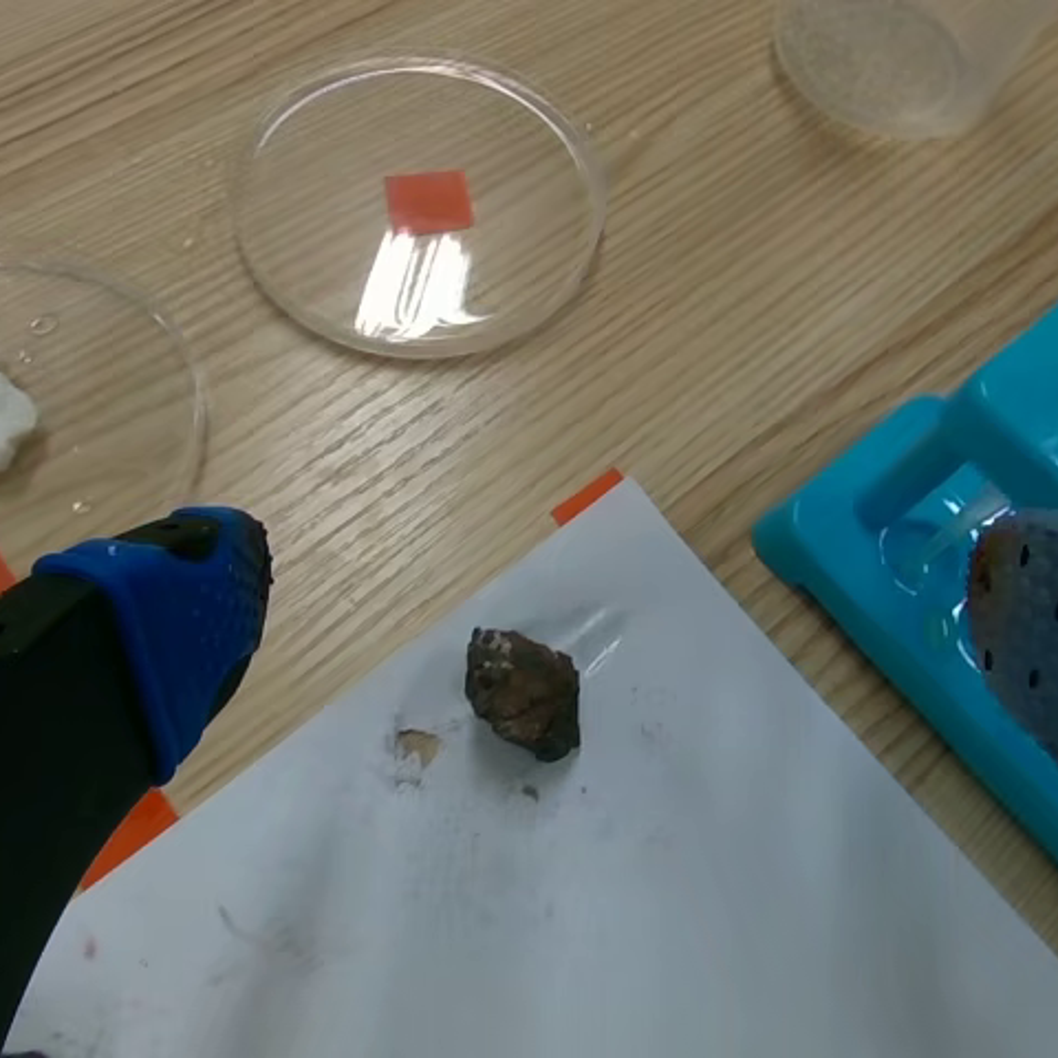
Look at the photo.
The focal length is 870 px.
The small brown mineral is approximately 2 cm in width.
The segment joining the white paper sheet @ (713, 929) and the small brown mineral @ (525, 695) has a length of 6 cm.
